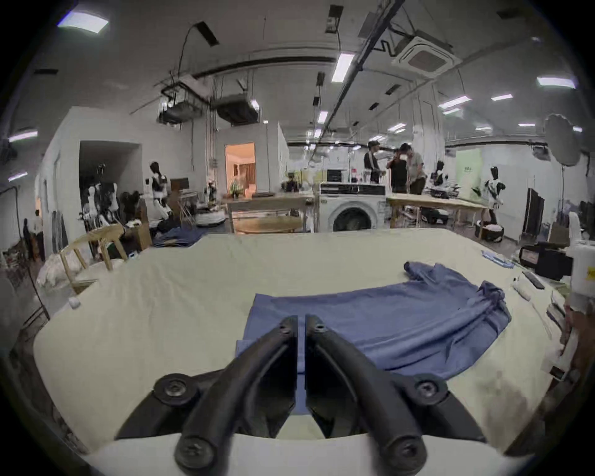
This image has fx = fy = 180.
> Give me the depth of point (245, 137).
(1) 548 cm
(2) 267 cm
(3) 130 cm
1
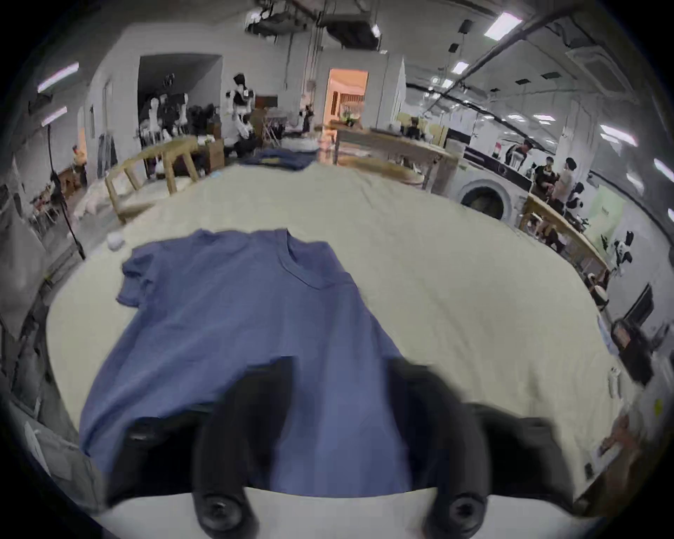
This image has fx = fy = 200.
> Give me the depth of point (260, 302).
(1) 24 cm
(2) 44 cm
1
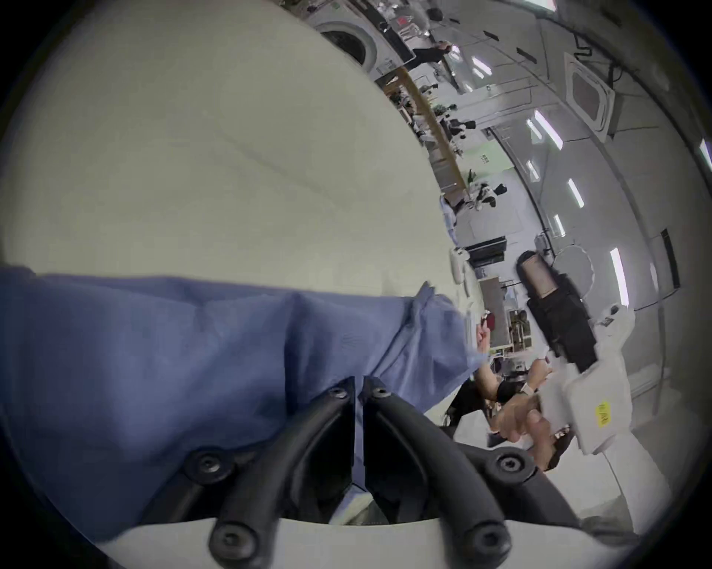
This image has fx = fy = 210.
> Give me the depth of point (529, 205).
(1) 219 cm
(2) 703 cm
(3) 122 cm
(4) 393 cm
4
